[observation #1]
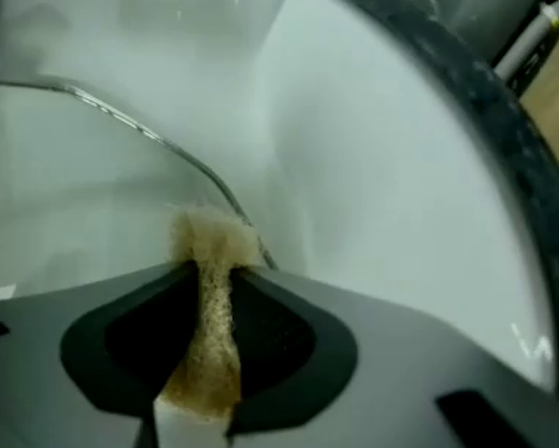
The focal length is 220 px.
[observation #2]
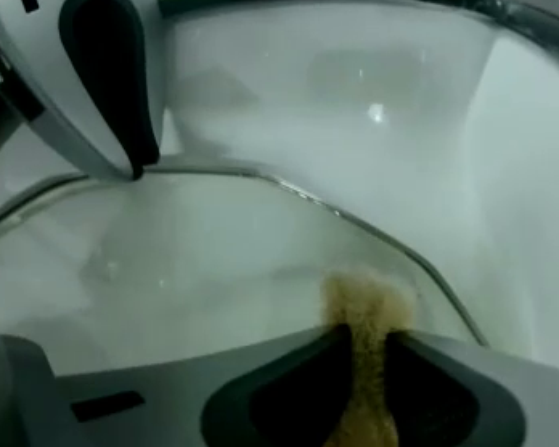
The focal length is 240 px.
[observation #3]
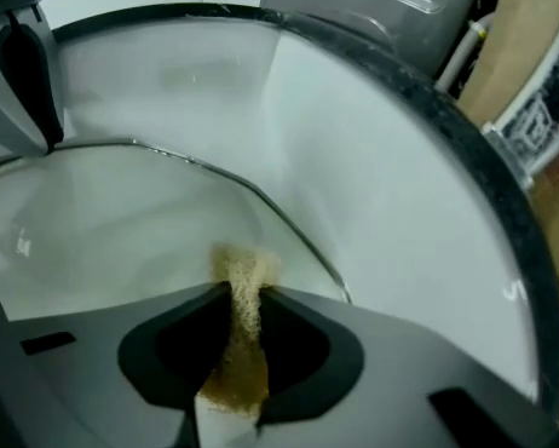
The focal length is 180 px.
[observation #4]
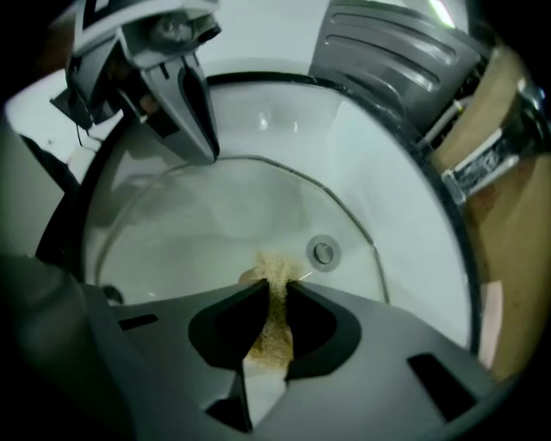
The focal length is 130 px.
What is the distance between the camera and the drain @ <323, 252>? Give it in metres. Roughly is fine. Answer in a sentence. The distance from the camera to the drain @ <323, 252> is 0.20 meters.
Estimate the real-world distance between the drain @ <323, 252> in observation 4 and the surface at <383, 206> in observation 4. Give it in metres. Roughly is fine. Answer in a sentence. The distance of the drain @ <323, 252> in observation 4 from the surface at <383, 206> in observation 4 is about 0.11 meters.
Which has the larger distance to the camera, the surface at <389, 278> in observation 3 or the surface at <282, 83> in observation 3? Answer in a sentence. Of the surface at <389, 278> in observation 3 and the surface at <282, 83> in observation 3, the one with the larger depth is the surface at <282, 83> in observation 3.
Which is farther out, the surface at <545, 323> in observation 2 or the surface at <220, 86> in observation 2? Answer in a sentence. Ranking the surface at <545, 323> in observation 2 and the surface at <220, 86> in observation 2 by depth, the farther comes out as the surface at <220, 86> in observation 2.
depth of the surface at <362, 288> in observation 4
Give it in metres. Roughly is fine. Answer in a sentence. The camera is separated from the surface at <362, 288> in observation 4 by 0.17 meters.
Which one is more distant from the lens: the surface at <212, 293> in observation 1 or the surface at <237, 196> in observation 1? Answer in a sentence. Given the surface at <212, 293> in observation 1 and the surface at <237, 196> in observation 1, the farther one from the lens is the surface at <237, 196> in observation 1.
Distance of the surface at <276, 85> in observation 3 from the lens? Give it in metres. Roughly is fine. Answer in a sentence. The depth of the surface at <276, 85> in observation 3 is 0.16 meters.
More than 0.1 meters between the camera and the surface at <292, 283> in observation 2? Yes
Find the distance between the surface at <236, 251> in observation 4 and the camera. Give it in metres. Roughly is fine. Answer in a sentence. The surface at <236, 251> in observation 4 has a depth from the camera of 0.15 meters.
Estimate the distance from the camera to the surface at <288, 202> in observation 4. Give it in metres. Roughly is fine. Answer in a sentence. The depth of the surface at <288, 202> in observation 4 is 0.20 meters.
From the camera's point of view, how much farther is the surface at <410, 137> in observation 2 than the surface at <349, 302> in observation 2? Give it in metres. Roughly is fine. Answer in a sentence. The range offset of the surface at <410, 137> in observation 2 beyond the surface at <349, 302> in observation 2 is 0.03 meters.
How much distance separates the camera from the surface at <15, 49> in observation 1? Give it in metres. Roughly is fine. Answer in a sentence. The depth at the surface at <15, 49> in observation 1 is 0.05 meters.
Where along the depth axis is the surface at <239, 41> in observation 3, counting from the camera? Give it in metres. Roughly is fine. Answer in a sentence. The estimated depth of the surface at <239, 41> in observation 3 from the camera is 0.12 meters.
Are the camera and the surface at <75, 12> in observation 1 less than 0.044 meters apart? No
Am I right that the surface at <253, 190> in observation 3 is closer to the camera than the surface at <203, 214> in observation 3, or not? No
